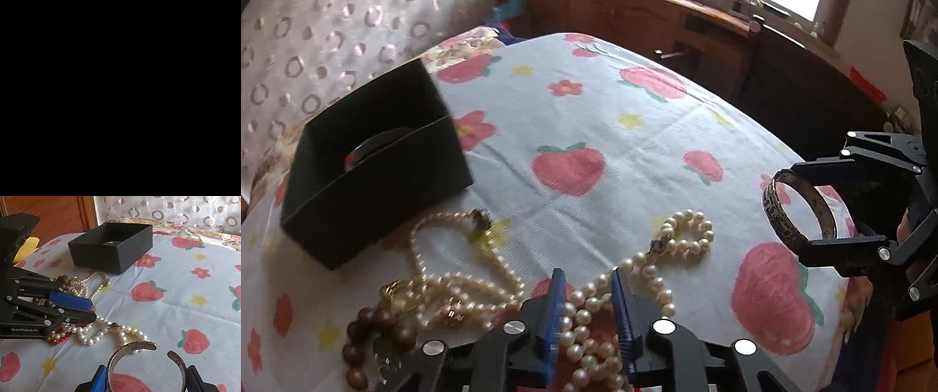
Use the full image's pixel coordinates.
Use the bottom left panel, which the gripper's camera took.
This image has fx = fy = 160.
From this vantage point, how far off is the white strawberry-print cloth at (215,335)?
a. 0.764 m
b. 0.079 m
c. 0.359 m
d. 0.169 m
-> d
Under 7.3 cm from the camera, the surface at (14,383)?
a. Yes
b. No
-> b
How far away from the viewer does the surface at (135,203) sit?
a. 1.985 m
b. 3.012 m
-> a
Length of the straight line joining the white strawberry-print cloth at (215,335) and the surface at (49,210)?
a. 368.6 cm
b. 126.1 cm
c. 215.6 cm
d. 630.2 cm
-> b
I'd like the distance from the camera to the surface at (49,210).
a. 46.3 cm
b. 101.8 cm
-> b
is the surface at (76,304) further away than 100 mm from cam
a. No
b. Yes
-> b
